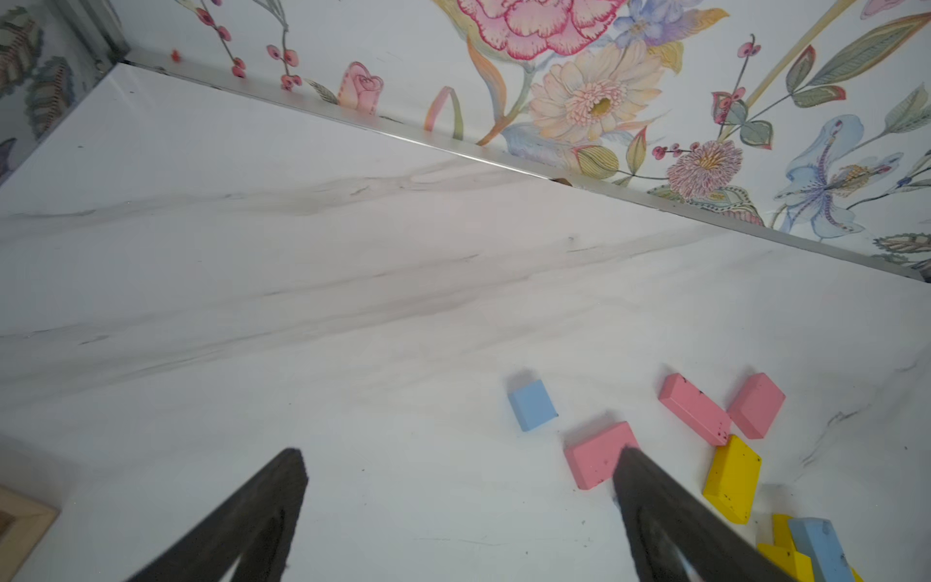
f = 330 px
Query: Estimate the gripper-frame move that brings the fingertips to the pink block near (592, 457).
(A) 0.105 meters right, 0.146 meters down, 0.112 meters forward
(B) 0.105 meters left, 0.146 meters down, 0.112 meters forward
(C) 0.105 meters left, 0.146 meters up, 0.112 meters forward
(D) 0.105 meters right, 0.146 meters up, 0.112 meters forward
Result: (A) 0.105 meters right, 0.146 meters down, 0.112 meters forward
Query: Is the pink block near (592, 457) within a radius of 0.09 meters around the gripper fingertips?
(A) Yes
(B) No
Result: (B) No
